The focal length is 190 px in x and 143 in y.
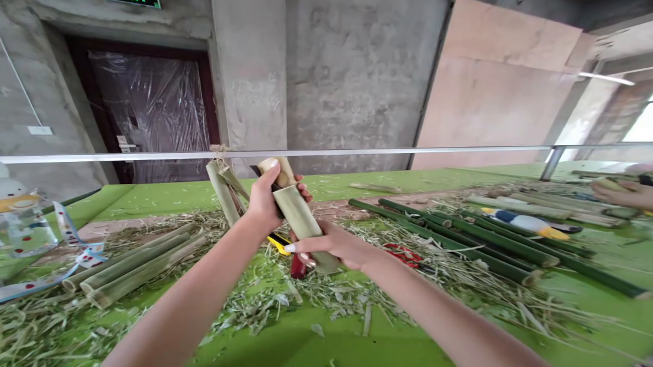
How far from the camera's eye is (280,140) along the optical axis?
170.0 cm

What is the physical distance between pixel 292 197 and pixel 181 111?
207.6cm

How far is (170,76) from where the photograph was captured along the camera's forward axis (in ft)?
4.657

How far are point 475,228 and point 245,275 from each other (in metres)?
0.600

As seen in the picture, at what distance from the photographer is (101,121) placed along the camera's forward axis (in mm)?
1255

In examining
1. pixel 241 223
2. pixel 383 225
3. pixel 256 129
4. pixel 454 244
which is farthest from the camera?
pixel 256 129

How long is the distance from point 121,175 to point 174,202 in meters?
1.728

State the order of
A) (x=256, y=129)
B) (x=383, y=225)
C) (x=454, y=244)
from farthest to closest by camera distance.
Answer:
(x=256, y=129) → (x=383, y=225) → (x=454, y=244)

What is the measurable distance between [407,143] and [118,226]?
3427 mm

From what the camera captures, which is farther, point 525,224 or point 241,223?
point 525,224

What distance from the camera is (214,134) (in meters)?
1.822

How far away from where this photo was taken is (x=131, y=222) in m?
0.481

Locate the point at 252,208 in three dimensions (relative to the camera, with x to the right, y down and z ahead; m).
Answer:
(-0.096, 0.043, 0.234)

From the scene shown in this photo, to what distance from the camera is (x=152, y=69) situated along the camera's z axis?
4.370 feet

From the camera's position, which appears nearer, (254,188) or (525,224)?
(254,188)

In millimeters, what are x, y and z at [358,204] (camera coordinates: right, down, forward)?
(114, 110, 767)

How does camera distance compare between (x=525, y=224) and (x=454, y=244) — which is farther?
(x=525, y=224)

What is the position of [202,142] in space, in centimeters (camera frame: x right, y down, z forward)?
(-123.9, -55.2, 173.4)

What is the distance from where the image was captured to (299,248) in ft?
0.762

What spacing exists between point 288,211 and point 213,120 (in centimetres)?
201.0

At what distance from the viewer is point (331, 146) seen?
8.428ft

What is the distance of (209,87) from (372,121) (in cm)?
203.6

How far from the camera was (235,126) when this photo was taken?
1514mm
